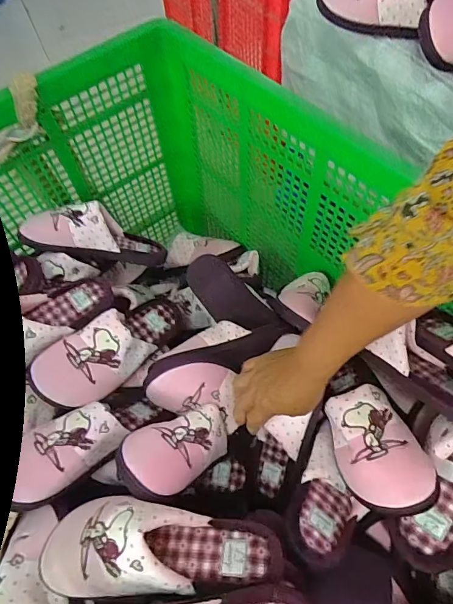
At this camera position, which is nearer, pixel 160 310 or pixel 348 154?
pixel 348 154

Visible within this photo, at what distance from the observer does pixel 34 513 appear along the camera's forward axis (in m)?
0.467

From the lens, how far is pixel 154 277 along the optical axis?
0.928 metres

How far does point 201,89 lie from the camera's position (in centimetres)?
64.9

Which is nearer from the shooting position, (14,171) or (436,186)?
(436,186)

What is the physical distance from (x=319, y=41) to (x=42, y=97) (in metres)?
0.445

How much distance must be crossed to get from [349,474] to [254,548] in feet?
0.472

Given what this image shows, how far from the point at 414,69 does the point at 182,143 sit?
42.8 centimetres

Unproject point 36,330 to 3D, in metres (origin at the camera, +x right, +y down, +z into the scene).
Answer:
(-0.253, 0.038, 0.538)

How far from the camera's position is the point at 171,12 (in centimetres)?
116.6

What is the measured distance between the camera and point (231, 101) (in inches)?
23.89

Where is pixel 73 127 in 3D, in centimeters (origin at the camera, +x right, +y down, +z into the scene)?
(-24.8, -28.3, 65.3)

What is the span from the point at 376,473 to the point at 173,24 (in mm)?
674

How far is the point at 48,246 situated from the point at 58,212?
0.190ft

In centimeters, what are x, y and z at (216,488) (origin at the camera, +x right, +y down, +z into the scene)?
(-1.5, 27.1, 58.8)

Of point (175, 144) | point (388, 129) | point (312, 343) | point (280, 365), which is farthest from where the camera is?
point (175, 144)

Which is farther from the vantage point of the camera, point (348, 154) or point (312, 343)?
point (348, 154)

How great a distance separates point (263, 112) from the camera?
1.842ft

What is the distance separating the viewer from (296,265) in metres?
0.753

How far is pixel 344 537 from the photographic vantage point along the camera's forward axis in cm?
47.8

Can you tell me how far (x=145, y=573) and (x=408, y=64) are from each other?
705 mm

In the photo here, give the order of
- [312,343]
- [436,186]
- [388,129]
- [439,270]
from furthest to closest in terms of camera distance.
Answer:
1. [388,129]
2. [312,343]
3. [439,270]
4. [436,186]

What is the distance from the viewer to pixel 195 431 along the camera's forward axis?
505 millimetres
